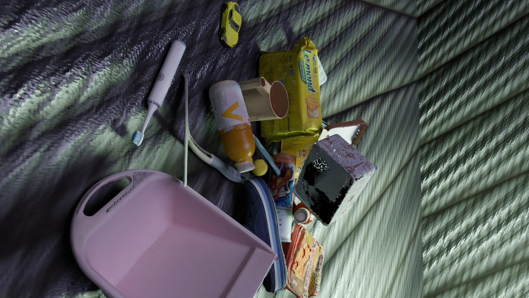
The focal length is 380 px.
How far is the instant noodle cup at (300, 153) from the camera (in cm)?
105.6
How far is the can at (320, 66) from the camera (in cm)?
115.8
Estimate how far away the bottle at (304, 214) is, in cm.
98.4
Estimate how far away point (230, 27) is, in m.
0.840
